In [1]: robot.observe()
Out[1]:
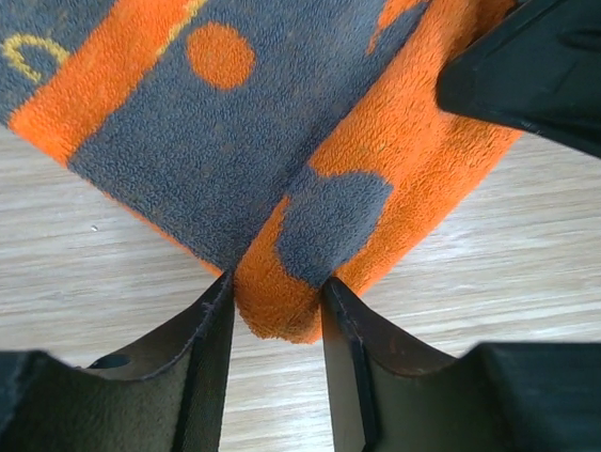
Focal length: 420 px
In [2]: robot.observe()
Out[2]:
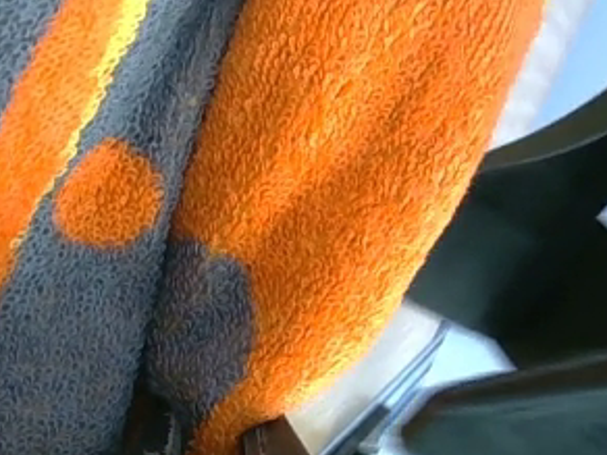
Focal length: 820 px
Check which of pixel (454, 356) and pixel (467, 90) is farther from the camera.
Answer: Pixel (454, 356).
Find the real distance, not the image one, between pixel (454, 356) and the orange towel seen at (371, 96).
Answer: About 674 millimetres.
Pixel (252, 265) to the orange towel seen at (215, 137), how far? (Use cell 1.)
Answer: About 42 millimetres.
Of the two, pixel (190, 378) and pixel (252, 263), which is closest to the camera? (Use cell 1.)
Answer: Pixel (190, 378).
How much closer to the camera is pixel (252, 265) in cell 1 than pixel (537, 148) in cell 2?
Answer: 94 millimetres.
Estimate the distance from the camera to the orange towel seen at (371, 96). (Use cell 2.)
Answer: About 132 millimetres.
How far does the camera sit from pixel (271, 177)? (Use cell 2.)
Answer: About 130 millimetres.
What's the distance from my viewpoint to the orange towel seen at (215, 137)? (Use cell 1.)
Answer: About 131 millimetres.
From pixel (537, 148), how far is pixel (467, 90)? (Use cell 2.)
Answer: About 102 millimetres.
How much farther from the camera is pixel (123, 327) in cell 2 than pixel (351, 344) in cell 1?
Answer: 44 millimetres.
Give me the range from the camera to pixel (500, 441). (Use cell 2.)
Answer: About 151 millimetres.
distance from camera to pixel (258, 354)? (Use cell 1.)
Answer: About 173 millimetres.
